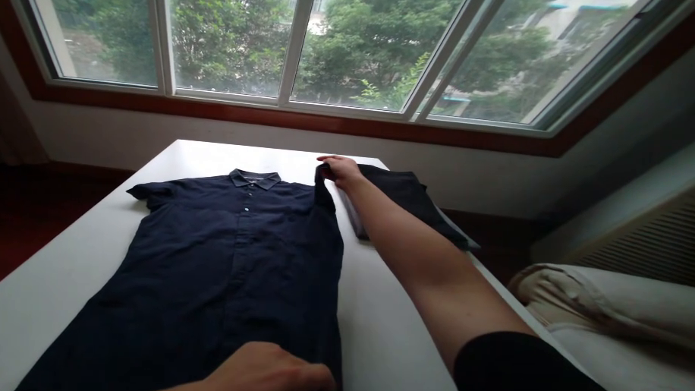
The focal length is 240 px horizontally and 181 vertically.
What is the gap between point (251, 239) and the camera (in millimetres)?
510

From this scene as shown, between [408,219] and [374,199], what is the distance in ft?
0.21

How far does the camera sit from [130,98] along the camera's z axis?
101.8 cm

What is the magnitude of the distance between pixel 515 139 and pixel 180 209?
6.382 ft

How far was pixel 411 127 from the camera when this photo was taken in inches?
65.02

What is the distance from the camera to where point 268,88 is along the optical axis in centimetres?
668.9

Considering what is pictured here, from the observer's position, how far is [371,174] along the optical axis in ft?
2.76

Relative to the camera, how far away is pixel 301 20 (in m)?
0.96

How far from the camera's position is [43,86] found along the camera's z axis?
0.79 metres

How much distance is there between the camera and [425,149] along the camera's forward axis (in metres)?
1.85

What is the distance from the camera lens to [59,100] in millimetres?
918

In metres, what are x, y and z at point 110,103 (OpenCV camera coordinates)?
(-1.485, -0.783, 1.043)

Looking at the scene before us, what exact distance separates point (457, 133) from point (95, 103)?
7.807 ft

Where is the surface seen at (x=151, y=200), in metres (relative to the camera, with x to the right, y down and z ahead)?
(-0.478, 0.030, 0.484)

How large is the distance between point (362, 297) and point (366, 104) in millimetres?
7596

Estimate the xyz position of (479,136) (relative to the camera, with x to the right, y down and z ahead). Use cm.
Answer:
(74.7, -49.0, 177.2)
